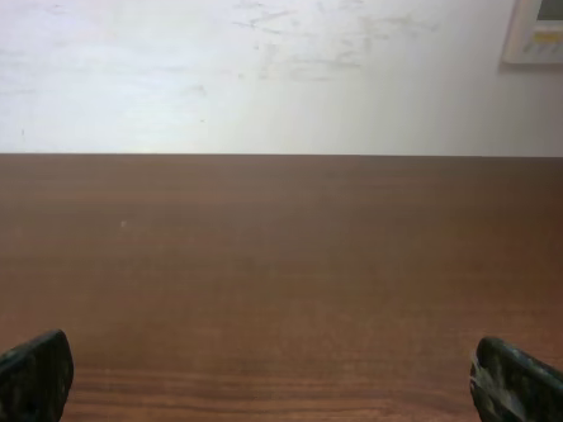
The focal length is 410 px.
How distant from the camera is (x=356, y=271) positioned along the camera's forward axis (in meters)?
0.388

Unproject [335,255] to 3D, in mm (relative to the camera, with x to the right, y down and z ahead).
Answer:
(53, 44, 411)

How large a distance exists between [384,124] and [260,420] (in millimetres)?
463

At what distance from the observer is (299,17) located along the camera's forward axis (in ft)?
1.734

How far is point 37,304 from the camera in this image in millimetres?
342

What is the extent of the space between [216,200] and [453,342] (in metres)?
0.303

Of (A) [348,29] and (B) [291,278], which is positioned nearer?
(B) [291,278]

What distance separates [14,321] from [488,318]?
38.5 centimetres

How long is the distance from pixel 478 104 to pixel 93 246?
54.1 cm

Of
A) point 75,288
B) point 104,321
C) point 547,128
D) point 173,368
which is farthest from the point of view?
point 547,128

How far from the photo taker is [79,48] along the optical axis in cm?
54.1

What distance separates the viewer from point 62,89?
568 mm

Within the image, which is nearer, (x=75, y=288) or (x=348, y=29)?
(x=75, y=288)

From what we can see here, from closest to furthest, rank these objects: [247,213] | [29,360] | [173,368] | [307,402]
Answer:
1. [29,360]
2. [307,402]
3. [173,368]
4. [247,213]

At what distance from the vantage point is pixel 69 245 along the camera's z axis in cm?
41.5

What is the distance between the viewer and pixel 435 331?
327 mm

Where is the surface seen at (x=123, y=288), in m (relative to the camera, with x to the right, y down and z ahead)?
(-0.140, 0.068, 0.361)

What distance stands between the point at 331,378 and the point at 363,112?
0.411 m

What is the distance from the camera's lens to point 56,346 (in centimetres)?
8.8

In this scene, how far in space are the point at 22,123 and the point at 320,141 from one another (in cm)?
43.8

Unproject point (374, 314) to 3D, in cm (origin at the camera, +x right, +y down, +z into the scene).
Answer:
(7.7, 8.6, 34.0)

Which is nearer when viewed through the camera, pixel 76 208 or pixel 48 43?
pixel 76 208

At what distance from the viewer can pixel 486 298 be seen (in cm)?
36.0
